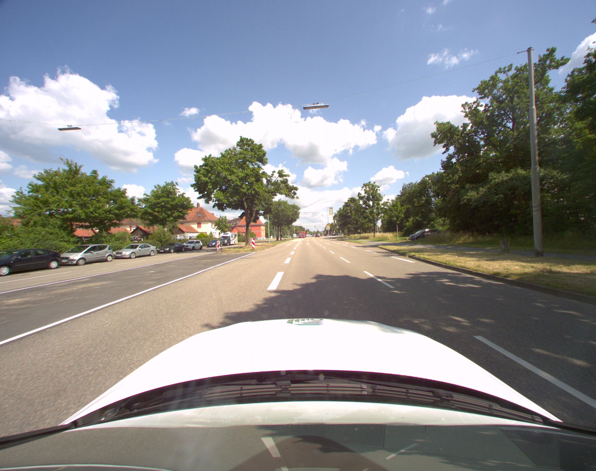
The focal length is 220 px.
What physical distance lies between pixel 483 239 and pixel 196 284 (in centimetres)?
2320

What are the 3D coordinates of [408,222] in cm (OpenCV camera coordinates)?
(2737, -290, 5764)

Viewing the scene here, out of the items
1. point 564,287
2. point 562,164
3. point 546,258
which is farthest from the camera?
point 562,164

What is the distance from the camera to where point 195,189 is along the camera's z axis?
85.0 ft

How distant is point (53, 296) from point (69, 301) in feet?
4.31

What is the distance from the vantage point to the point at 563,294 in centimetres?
528

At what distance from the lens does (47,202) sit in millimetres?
17941

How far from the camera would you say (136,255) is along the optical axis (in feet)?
75.4

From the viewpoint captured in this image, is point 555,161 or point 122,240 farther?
point 122,240

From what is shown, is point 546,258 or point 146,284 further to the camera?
point 546,258

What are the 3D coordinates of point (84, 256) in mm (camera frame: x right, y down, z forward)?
(-17476, 1759, 17862)

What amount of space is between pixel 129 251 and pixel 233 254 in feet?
38.3

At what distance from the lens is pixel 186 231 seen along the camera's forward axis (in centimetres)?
5508

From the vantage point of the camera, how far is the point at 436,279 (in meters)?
7.41

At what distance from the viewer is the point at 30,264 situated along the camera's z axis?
14231mm

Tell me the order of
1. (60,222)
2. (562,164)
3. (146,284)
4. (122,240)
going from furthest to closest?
1. (122,240)
2. (60,222)
3. (562,164)
4. (146,284)

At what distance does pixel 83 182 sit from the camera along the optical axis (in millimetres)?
19275

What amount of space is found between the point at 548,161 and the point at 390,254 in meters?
18.7

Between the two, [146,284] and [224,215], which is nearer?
[146,284]

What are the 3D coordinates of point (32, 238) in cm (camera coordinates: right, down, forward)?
(-2000, 34, 1653)

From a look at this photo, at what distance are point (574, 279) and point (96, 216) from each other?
32160mm

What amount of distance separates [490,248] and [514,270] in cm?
1051

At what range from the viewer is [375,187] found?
49.5 m
